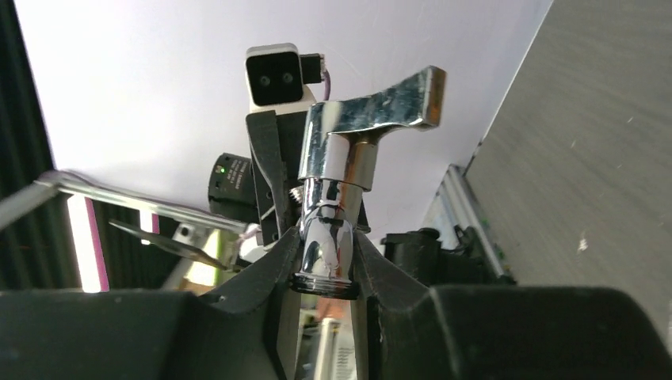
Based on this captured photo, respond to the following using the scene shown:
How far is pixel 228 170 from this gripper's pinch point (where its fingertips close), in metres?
0.205

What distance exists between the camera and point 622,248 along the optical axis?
0.298 metres

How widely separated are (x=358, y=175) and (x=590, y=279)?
0.322 metres

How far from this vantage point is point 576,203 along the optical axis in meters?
0.364

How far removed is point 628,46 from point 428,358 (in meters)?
0.455

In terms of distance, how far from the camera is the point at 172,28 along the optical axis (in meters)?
0.647

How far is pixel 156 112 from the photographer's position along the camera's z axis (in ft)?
2.447

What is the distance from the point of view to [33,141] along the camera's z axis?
7.137 feet

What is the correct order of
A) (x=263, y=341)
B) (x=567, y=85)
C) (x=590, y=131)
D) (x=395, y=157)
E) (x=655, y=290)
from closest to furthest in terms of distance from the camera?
1. (x=263, y=341)
2. (x=655, y=290)
3. (x=590, y=131)
4. (x=567, y=85)
5. (x=395, y=157)

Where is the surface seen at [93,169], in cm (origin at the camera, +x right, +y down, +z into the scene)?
(-59.5, -6.3, 84.7)

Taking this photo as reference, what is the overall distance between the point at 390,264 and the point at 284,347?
1.47 inches

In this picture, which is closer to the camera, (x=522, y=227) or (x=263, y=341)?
(x=263, y=341)

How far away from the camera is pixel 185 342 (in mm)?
40

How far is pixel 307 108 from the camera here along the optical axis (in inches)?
10.83

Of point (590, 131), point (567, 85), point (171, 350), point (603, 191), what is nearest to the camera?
point (171, 350)

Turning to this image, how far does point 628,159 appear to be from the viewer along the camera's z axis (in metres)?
0.313

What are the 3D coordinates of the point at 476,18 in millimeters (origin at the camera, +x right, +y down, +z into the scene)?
(255, -310, 598)

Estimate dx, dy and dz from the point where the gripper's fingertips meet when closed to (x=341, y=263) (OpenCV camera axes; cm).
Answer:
(0.6, 0.5, -3.3)

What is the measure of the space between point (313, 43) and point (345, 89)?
0.352 ft

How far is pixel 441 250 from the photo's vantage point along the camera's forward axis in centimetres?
49.5

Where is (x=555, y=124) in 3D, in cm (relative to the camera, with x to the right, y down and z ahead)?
(28.4, -8.8, 43.0)

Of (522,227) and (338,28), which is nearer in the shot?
(522,227)

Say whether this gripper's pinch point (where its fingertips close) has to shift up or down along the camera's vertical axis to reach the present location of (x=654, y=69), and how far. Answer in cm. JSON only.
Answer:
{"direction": "up", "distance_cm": 13.3}

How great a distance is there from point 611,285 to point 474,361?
1.192ft

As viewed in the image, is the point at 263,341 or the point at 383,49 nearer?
the point at 263,341

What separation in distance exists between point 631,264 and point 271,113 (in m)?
0.321

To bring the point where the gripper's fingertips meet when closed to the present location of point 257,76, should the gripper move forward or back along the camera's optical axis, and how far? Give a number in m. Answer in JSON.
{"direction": "forward", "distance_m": 0.113}
